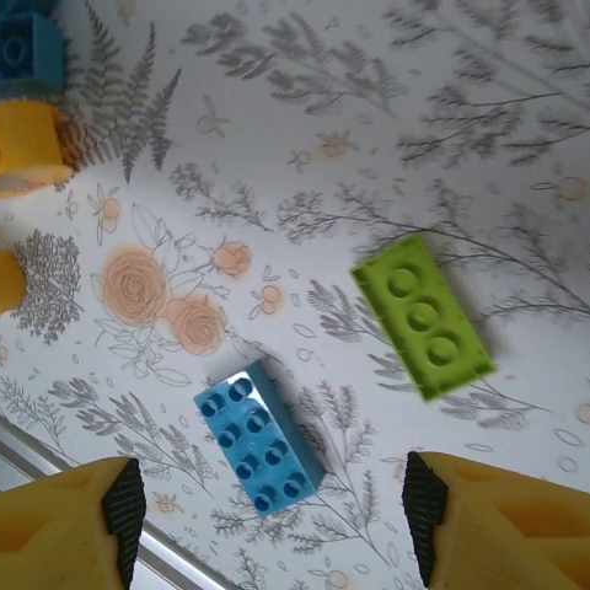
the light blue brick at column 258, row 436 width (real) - 36 millimetres
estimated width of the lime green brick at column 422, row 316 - 31 millimetres
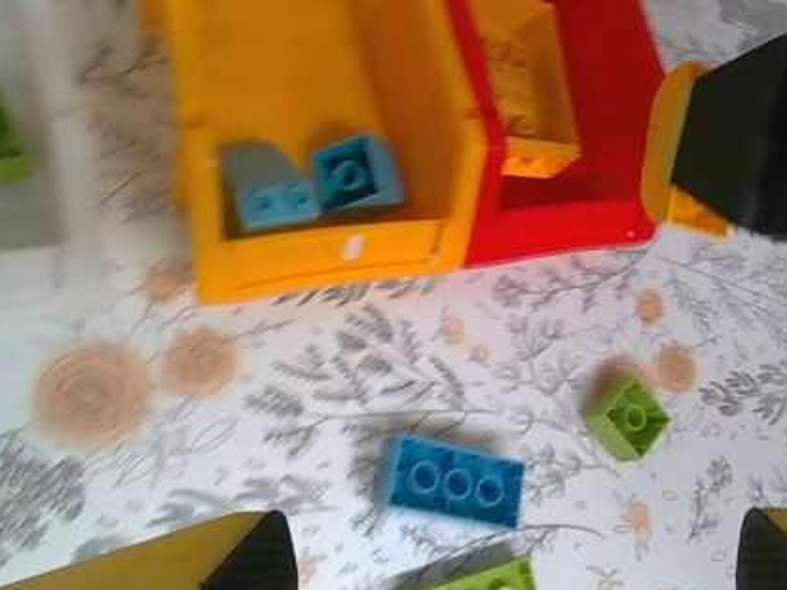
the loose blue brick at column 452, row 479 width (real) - 31 millimetres
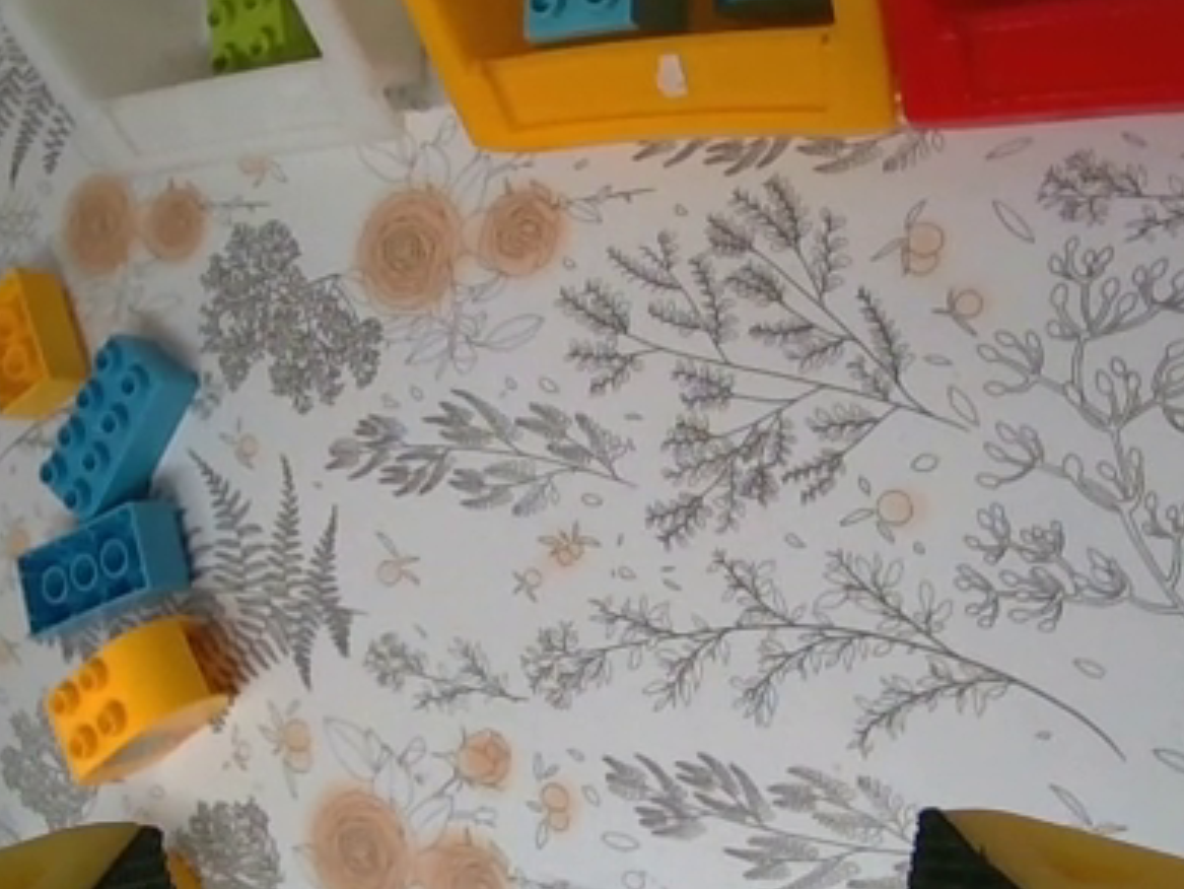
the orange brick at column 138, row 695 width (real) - 53 millimetres
